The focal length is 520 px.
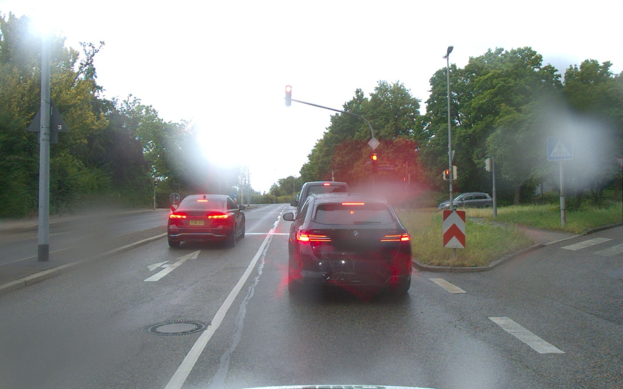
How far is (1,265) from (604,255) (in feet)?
42.8

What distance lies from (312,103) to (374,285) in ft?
53.8

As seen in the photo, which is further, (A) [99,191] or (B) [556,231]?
(A) [99,191]

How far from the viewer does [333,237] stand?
7250mm

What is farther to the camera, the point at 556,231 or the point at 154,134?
the point at 154,134

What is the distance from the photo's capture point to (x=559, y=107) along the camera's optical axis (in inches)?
830

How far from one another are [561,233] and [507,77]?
31.4m

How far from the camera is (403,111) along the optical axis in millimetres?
62415

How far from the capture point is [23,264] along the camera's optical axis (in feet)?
33.0

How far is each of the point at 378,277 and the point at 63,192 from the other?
3091 cm

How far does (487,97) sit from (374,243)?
42.4 m

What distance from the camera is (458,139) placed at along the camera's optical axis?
48.7 metres

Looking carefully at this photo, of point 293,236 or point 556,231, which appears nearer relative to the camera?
point 293,236

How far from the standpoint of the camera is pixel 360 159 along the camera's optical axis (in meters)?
65.2

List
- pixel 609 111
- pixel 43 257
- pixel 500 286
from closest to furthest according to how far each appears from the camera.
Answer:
pixel 500 286
pixel 43 257
pixel 609 111

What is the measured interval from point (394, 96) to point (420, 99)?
4.29 meters

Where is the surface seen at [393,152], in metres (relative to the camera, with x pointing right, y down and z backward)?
(8.95, -4.33, -61.25)

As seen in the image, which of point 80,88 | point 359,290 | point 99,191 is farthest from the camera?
point 99,191

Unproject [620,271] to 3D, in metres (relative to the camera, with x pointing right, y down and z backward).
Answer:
(5.77, 1.45, -9.97)

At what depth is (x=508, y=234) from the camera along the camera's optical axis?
44.2ft

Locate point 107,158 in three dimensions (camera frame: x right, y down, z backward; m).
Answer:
(-17.16, -2.58, -43.02)

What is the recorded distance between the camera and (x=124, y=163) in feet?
141

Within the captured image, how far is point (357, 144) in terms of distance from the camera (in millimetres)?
75251
